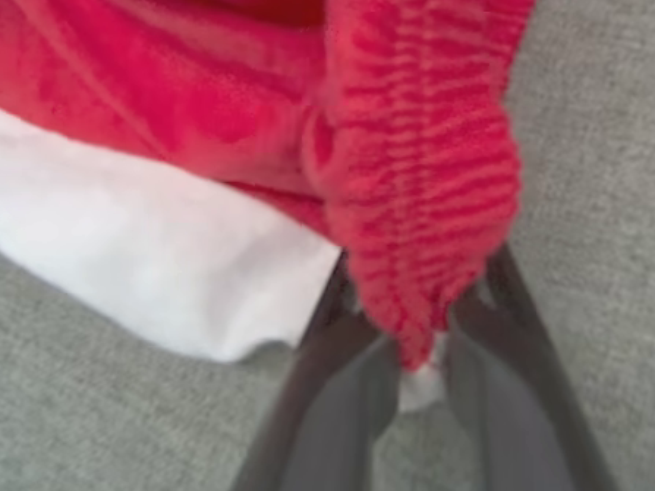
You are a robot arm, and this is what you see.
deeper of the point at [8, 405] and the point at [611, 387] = point at [8, 405]
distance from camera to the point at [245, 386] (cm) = 11.2
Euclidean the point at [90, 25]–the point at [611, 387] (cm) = 9.0
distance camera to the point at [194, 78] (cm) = 10.5
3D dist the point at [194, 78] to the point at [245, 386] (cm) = 4.6
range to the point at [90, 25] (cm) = 10.9
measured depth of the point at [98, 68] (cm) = 10.9
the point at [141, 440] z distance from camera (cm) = 11.8
